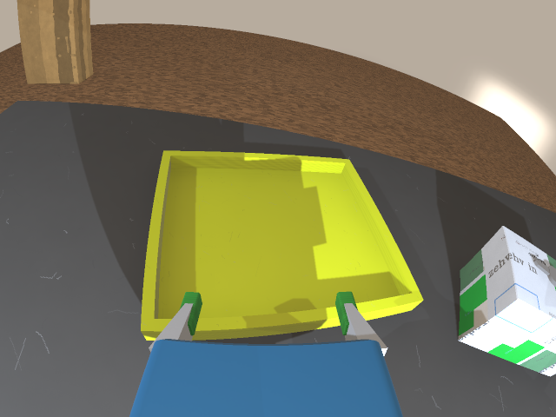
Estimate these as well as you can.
The point at (395,271) lies ahead of the gripper tips, along the gripper axis, by 0.061 metres.
The lateral correction needed for the box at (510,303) is to the right.
To point right at the key, the image-frame shift for the gripper is down.
Measured along the approach axis, the fingertips are short of the tray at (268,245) by 0.076 metres.
Along the tool axis, the key sits beyond the tool tip by 0.010 metres.
The point at (47,227) lies ahead of the gripper tips, along the gripper axis, by 0.054 metres.
The Euclidean distance from the gripper fingertips to the point at (155,156) is 0.200 metres.
